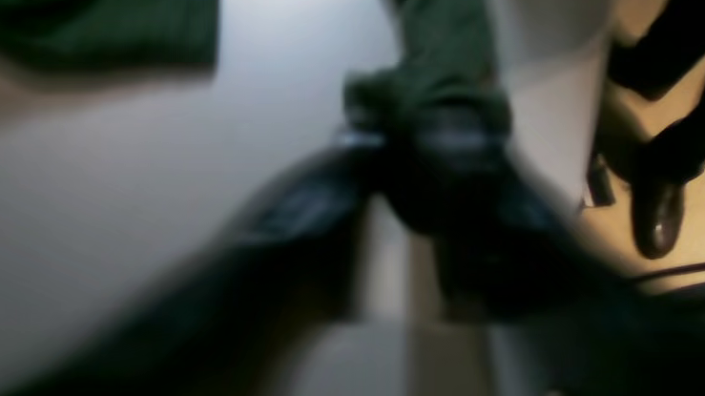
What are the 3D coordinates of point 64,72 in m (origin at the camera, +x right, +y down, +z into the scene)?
(-0.145, -0.064, 0.279)

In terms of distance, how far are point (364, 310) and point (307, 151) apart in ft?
0.291

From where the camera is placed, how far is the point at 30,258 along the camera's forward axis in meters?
0.254

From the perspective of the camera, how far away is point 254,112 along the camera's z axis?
11.22 inches

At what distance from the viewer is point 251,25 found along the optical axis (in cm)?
30.0

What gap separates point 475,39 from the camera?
31.2 cm

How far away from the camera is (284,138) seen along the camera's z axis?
283 mm

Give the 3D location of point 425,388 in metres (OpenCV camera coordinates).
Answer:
(0.037, 0.094, 0.258)

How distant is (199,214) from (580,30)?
0.269 meters

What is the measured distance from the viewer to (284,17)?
304mm

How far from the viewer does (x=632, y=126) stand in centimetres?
106.4

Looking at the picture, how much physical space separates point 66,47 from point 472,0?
0.760ft

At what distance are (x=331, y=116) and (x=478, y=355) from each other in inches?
5.87

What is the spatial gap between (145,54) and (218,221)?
0.099 m

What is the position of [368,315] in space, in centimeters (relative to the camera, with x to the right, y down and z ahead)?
(0.9, 5.8, 26.4)

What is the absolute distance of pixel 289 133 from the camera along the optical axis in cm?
28.4

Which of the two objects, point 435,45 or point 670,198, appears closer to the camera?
point 435,45

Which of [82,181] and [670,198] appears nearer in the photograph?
[82,181]

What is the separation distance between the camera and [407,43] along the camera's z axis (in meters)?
0.309

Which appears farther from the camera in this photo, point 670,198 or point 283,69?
point 670,198

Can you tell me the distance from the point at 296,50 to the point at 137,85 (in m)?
0.085
